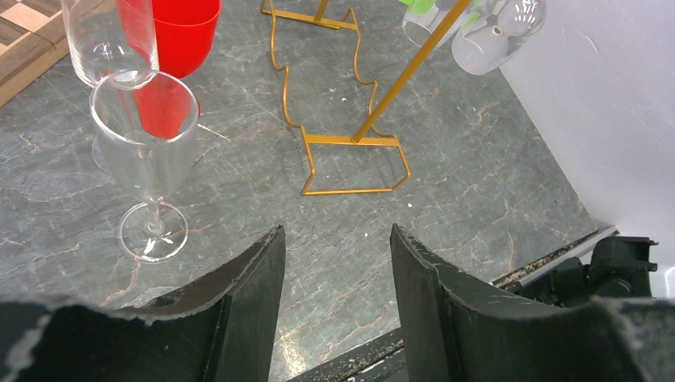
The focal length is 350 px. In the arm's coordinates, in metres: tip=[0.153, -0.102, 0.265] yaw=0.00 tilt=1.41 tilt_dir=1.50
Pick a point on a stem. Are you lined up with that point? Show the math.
Stem: pixel (155, 226)
Where the gripper would land if lowered vertically: (239, 322)
Offset right in the image ≈ -0.099 m
Offset up in the image ≈ 0.089 m
Image right, in the arm's axes = (cos(yaw), sin(yaw)) = (cos(0.00), sin(0.00)) = (1.000, 0.000)
Image up, in the arm's axes = (-sin(yaw), cos(yaw)) = (0.000, 1.000)
Move = offset right · image right + offset up · image up = -0.099 · (1.000, 0.000) + 0.089 · (0.000, 1.000) = (-0.099, 0.089) m
New position = tip + move = (0.153, -0.102) + (-0.099, 0.089) = (0.054, -0.013) m
Length of the move = √((-0.099)² + 0.089²) = 0.133 m
Lined up (within 0.02 m)? 0.133 ≥ 0.02, so no
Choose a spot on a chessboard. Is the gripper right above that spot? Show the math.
Chessboard: pixel (33, 43)
Where the gripper would land if lowered vertically: (239, 322)
Offset right in the image ≈ -0.256 m
Offset up in the image ≈ 0.261 m
Image right, in the arm's axes = (cos(yaw), sin(yaw)) = (cos(0.00), sin(0.00)) = (1.000, 0.000)
Image up, in the arm's axes = (-sin(yaw), cos(yaw)) = (0.000, 1.000)
Move = offset right · image right + offset up · image up = -0.256 · (1.000, 0.000) + 0.261 · (0.000, 1.000) = (-0.256, 0.261) m
New position = tip + move = (0.153, -0.102) + (-0.256, 0.261) = (-0.103, 0.159) m
Length of the move = √((-0.256)² + 0.261²) = 0.366 m
Lined up (within 0.02 m)? 0.366 ≥ 0.02, so no
